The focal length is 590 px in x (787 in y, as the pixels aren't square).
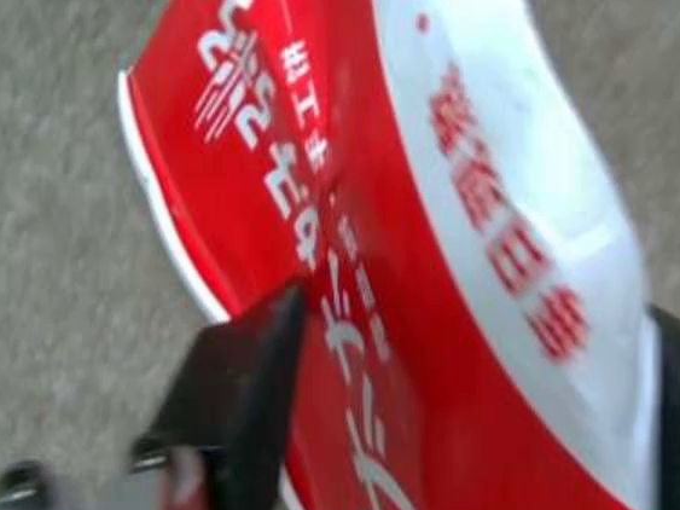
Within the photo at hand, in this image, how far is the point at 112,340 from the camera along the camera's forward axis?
162 millimetres

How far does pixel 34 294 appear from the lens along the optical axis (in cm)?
16.6

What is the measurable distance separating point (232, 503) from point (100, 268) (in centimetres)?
9.6

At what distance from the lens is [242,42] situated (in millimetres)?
129

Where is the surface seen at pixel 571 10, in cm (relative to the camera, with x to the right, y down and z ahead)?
(5.9, -4.7, 14.8)

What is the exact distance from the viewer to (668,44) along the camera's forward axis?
14.4 cm

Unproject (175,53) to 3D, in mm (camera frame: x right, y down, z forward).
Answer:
(-36, -33, 138)

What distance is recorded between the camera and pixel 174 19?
14.0 cm

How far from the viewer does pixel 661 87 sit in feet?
0.472

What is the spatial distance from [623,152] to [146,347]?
130 mm

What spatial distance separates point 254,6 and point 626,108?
9.3cm

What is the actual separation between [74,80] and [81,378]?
60 mm

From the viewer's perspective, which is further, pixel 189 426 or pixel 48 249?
pixel 48 249

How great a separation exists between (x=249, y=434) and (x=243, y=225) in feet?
0.175

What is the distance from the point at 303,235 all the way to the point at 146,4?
0.072 meters

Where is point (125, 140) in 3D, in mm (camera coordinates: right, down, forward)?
(-56, -22, 164)

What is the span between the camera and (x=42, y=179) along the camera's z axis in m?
0.167

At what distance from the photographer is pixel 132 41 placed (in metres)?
0.164

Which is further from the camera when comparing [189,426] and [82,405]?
[82,405]

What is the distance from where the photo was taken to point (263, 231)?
132 mm
